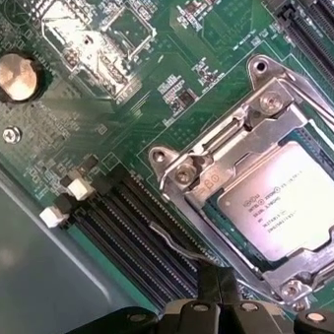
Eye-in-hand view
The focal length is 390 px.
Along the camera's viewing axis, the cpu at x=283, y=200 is 155 millimetres out.
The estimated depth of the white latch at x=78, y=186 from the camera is 162 millimetres.
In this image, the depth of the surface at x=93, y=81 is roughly 166 millimetres.
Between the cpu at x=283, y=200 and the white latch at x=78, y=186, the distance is 84 millimetres.
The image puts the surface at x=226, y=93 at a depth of 155 millimetres.
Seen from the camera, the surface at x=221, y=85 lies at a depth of 154 millimetres.
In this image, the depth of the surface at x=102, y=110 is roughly 169 millimetres.
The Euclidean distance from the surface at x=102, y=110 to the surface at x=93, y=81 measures 13 millimetres.
